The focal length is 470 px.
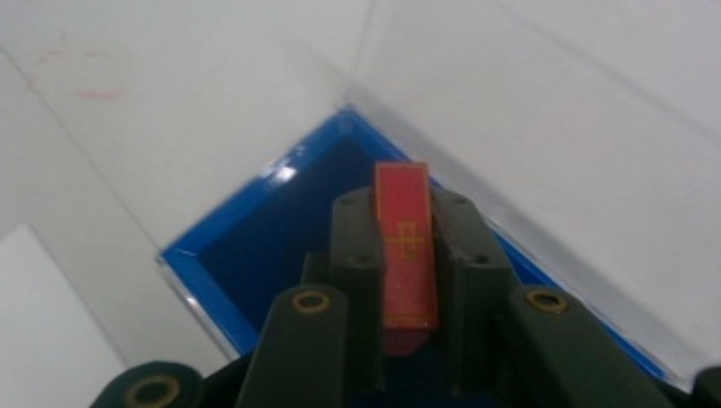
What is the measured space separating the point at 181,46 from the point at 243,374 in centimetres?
18.2

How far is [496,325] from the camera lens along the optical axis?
75 mm

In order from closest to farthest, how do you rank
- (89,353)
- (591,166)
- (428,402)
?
(428,402) → (89,353) → (591,166)

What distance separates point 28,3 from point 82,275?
0.497ft

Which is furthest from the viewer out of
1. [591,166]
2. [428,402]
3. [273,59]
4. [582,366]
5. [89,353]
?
[273,59]

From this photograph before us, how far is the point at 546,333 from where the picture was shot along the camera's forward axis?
6.3 cm

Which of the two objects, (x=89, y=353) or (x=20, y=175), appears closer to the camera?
(x=89, y=353)

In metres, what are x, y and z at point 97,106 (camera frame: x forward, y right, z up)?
(0.196, -0.112, 0.042)

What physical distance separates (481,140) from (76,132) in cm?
16.5

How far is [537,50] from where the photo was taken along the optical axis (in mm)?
201

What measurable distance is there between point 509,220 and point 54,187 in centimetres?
17.4

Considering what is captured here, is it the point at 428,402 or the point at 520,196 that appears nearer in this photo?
the point at 428,402

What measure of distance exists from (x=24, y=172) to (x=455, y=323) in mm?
186

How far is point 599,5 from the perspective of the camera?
0.690 feet

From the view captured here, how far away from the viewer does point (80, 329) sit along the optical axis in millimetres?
155

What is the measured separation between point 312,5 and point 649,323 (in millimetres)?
188

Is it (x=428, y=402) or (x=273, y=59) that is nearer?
(x=428, y=402)

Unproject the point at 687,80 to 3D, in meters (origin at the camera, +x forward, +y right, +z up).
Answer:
(0.191, 0.135, 0.051)

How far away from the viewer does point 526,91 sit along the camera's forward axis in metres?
0.19

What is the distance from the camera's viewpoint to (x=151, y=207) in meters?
0.17

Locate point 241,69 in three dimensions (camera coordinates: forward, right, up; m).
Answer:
(0.202, -0.052, 0.058)

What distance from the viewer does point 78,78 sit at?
203mm

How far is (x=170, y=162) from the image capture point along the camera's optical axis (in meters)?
0.18
